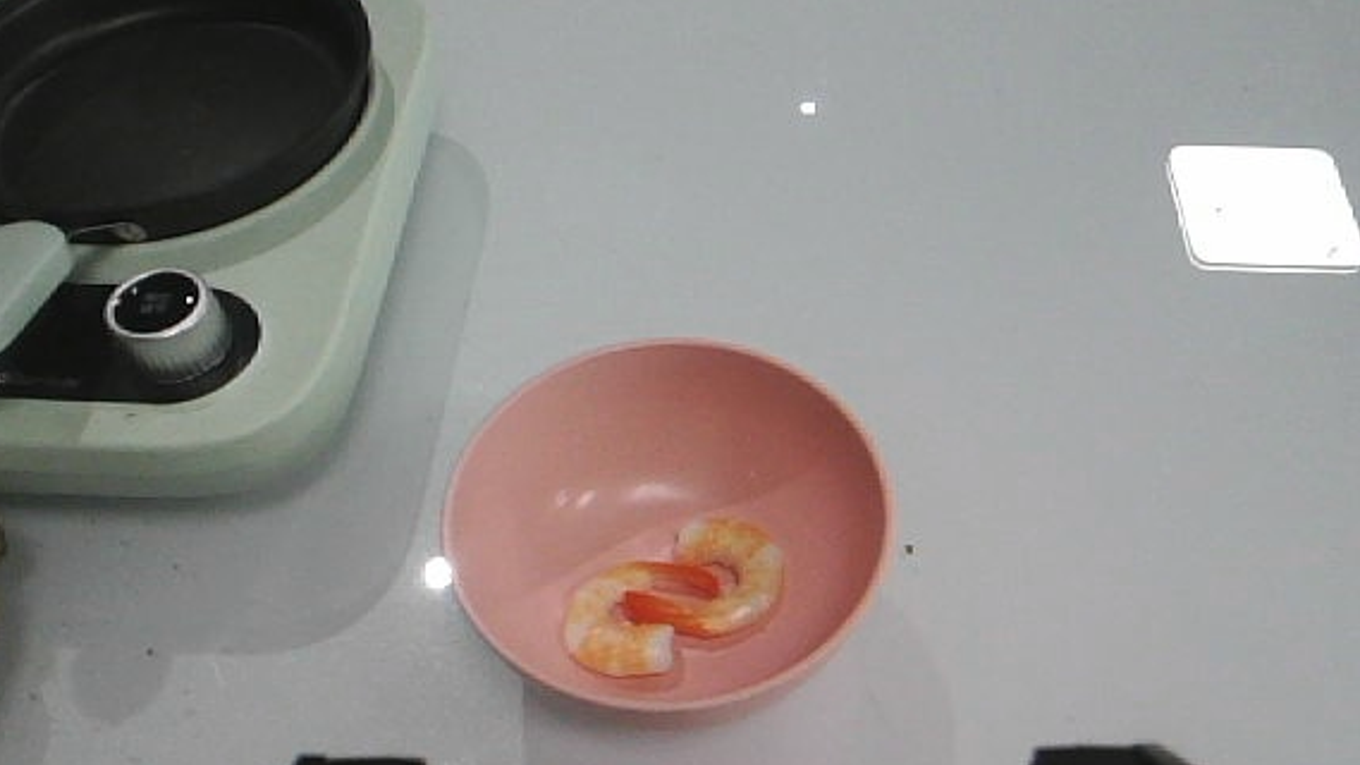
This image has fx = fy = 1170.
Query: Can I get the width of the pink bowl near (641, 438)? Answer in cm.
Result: It measures about 13.4 cm.
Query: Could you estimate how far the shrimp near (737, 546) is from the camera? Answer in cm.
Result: The shrimp near (737, 546) sits about 40.1 cm away.
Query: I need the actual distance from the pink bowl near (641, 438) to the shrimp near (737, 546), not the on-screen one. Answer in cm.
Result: Estimated: 5.0 cm.
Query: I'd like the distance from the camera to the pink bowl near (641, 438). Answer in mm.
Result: It's about 406 mm away.
